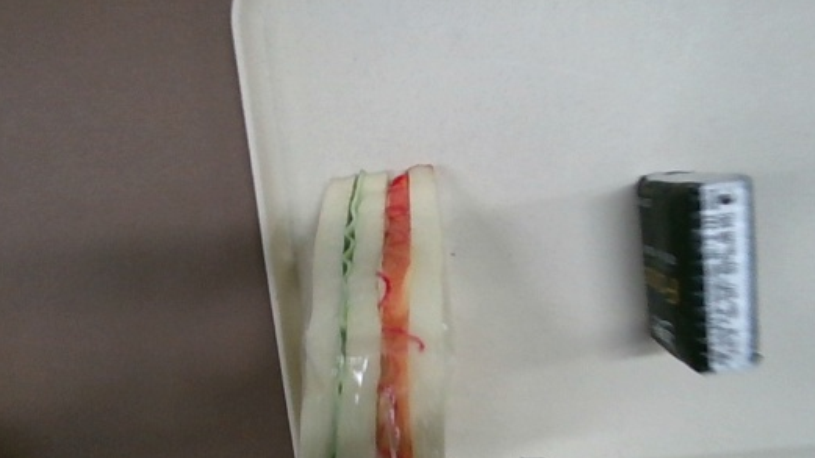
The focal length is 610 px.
Find the true width of the small dark packet. In cm, please. Round it. Answer: 5 centimeters.
I'd like the real length of the small dark packet, please. In cm, please. Round it. Answer: 8 centimeters.
Tell me the distance from the camera to the small dark packet. In cm, please. Round it. Answer: 22 centimeters.
Could you work out the distance between the small dark packet at (698,268) and the tray at (576,60) in cm? Round it. Answer: 10 centimeters.
